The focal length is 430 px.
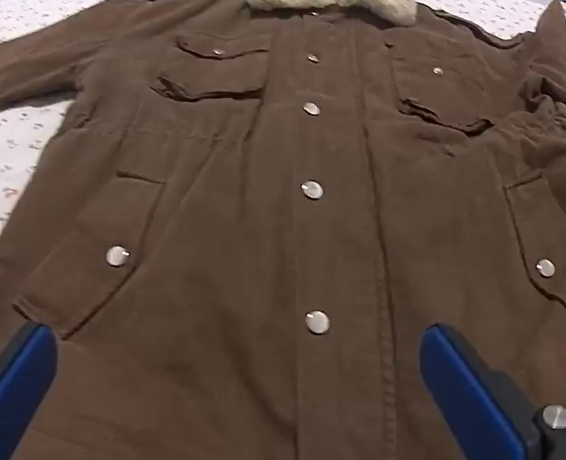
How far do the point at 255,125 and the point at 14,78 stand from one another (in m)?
0.33

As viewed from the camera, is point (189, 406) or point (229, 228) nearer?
point (189, 406)

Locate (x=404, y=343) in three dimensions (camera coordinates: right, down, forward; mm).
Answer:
(81, 75, 271)

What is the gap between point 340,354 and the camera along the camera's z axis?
265 millimetres

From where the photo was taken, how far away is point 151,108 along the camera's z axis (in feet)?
1.30

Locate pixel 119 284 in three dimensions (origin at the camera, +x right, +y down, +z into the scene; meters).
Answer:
(-0.111, 0.039, 0.280)

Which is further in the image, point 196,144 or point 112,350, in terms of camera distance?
point 196,144

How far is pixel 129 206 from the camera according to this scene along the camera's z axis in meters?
0.32

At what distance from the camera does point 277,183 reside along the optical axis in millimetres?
337

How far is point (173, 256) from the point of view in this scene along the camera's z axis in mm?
285

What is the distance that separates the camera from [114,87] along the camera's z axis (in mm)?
411

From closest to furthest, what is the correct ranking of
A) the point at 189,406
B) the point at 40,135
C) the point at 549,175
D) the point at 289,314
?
the point at 189,406
the point at 289,314
the point at 549,175
the point at 40,135

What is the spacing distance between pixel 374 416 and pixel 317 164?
200 mm

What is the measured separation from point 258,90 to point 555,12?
43.8cm

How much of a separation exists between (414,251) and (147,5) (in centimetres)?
48.4

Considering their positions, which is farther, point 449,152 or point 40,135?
point 40,135

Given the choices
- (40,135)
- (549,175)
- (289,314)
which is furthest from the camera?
(40,135)

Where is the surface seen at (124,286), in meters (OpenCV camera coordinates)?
(-0.107, 0.039, 0.277)

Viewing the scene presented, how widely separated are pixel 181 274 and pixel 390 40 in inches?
15.79

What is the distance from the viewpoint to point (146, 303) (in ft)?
0.88

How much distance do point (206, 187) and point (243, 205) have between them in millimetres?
33

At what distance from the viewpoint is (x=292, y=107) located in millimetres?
401

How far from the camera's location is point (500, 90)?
1.493 feet
